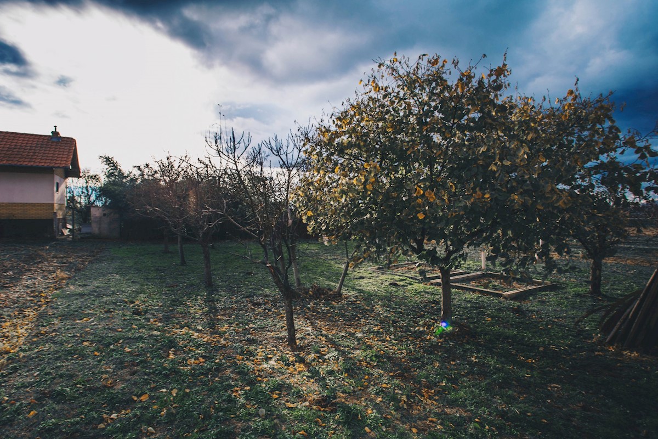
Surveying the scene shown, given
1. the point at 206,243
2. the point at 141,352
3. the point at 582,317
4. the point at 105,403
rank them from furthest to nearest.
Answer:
the point at 206,243, the point at 582,317, the point at 141,352, the point at 105,403

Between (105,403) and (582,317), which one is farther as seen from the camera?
(582,317)

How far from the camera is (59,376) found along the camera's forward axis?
14.7ft

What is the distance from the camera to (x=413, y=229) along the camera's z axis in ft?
16.3

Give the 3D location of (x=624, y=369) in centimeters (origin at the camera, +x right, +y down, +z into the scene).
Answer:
(474, 240, 506)

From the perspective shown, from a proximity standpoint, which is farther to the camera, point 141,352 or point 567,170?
point 141,352

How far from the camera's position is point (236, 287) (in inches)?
409

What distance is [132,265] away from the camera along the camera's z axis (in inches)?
542

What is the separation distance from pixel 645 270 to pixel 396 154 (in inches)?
544

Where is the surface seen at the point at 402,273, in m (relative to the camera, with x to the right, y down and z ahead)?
(3.09, 2.25, 13.33)

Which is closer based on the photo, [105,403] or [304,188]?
[105,403]

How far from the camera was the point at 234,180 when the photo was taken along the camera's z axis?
6523 millimetres

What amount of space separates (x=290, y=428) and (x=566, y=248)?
176 inches

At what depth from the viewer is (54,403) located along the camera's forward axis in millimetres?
3883

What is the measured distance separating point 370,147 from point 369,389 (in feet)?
12.9

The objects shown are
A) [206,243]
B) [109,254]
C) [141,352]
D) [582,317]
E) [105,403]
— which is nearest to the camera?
[105,403]

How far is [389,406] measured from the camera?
413 cm

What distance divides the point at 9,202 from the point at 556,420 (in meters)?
26.4

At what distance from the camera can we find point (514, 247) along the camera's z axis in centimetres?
480

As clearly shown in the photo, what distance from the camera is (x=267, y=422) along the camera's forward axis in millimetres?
3705

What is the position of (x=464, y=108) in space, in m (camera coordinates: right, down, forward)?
(2.21, -1.80, 5.15)

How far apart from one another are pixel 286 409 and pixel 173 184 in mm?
11235

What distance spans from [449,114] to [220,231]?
75.8 feet
